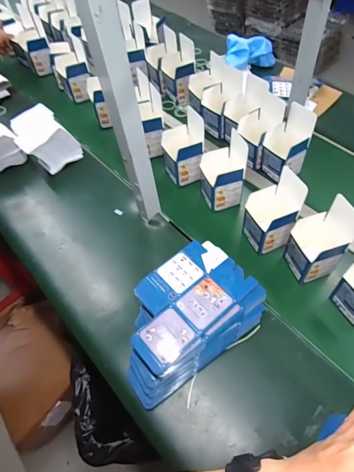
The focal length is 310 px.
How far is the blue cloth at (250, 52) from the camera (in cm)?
111.8
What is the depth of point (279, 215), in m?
0.634
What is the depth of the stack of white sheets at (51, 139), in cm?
88.3
